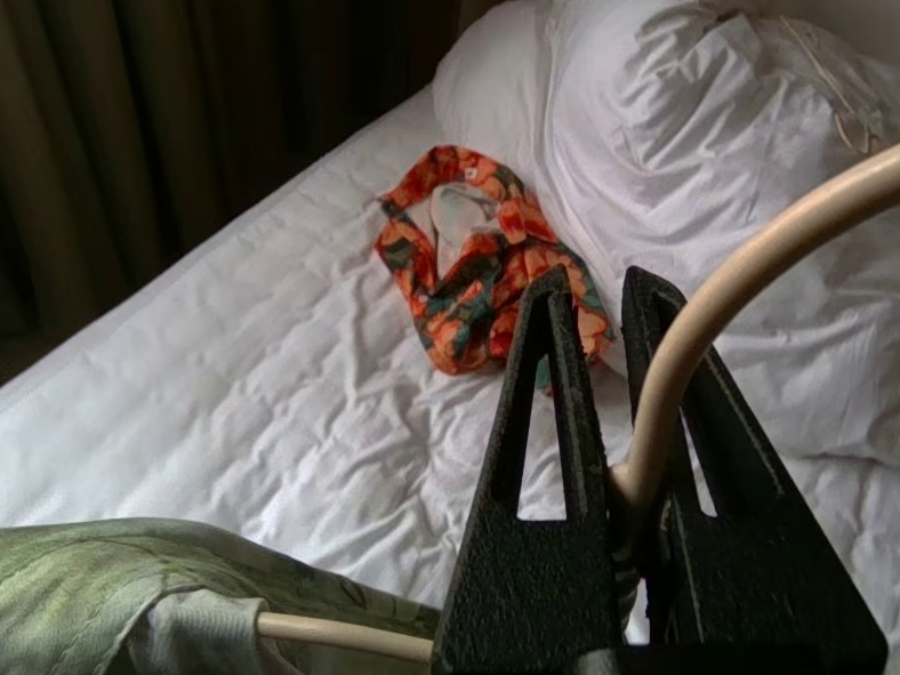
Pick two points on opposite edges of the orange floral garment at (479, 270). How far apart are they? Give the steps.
Actual size ≈ 21.9 cm
Edges: (409, 306), (553, 234)
Size in pixels = √((553 − 409)² + (306 − 234)²) = 161 px
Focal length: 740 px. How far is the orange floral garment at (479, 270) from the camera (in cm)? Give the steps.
Distance from the camera = focal length × actual size ÷ size in pixels = 740 × 21.9 ÷ 161 = 100.7 cm
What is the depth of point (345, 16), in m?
1.886
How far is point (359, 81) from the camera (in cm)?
202.6
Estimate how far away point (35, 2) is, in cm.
131.9
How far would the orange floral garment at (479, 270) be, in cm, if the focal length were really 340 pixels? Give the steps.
Distance from the camera = focal length × actual size ÷ size in pixels = 340 × 21.9 ÷ 161 = 46.2 cm
